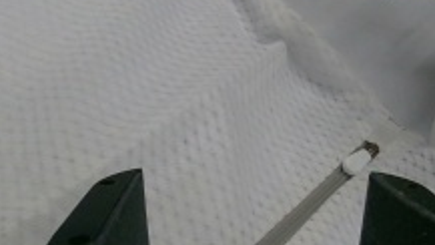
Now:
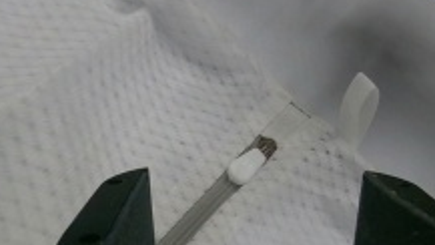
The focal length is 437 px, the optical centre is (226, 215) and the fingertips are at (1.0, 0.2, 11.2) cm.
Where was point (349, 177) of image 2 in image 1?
out of view
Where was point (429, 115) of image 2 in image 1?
out of view
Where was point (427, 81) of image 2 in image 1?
out of view
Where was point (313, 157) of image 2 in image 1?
[410, 158]
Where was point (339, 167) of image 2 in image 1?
[431, 168]
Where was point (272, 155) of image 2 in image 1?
[376, 156]
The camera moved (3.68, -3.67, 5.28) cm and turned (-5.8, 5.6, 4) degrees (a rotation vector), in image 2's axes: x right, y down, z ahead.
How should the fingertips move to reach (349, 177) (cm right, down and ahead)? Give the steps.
Match in image 1: out of view, so can't triangulate
Depth ≈ 19.9 cm
Right of the camera = (x − centre x) × depth ÷ focal length = (349 − 226) × 19.9 ÷ 437 = 5.6 cm
Down from the camera = (y − centre y) × depth ÷ focal length = (177 − 215) × 19.9 ÷ 437 = -1.7 cm
From the fingertips = (right, down, depth) − fingertips = (5.6, -1.7, 19.9) − (1.0, 0.2, 11.2) = (4.6, -1.9, 8.7) cm
Between the fingers? no
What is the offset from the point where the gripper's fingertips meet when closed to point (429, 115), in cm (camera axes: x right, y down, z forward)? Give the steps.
Match in image 1: out of view, so can't triangulate
Depth ≈ 25.7 cm
Right of the camera ≈ 12.1 cm
Down from the camera ≈ -5.9 cm
From the fingertips = (right, down, depth) − fingertips = (12.1, -5.9, 25.7) − (1.0, 0.2, 11.2) = (11.1, -6.1, 14.5) cm
Between the fingers? no
